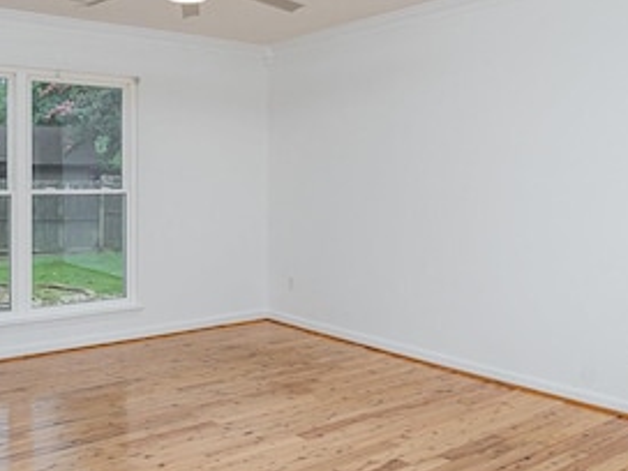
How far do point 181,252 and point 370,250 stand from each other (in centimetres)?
166

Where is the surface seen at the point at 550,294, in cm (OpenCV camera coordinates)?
(146, 36, 444)

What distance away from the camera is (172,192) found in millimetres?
5826

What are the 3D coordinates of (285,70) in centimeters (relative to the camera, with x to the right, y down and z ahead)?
(-29, -153, 620)

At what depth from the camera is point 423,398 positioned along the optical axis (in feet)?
14.3

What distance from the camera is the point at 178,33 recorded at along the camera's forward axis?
5637 millimetres

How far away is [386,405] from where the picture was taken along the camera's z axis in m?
4.21

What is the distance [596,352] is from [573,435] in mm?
646

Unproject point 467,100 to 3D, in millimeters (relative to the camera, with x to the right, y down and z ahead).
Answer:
(1042, -945, 4773)

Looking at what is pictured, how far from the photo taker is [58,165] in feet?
17.2

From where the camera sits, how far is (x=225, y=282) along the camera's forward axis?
20.5 feet

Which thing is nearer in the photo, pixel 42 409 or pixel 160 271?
pixel 42 409

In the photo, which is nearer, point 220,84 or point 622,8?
point 622,8

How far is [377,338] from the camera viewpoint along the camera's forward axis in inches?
219

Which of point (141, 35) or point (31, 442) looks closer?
point (31, 442)

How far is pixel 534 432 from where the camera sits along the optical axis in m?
3.82

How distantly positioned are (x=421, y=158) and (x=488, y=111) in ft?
2.11

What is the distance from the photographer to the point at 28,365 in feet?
15.9

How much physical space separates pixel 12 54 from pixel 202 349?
2.69 metres

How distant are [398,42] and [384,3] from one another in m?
0.45

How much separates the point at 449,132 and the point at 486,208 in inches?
24.1

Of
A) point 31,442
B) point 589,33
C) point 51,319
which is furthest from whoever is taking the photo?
point 51,319

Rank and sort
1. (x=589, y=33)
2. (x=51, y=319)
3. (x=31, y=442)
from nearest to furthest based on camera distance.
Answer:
1. (x=31, y=442)
2. (x=589, y=33)
3. (x=51, y=319)
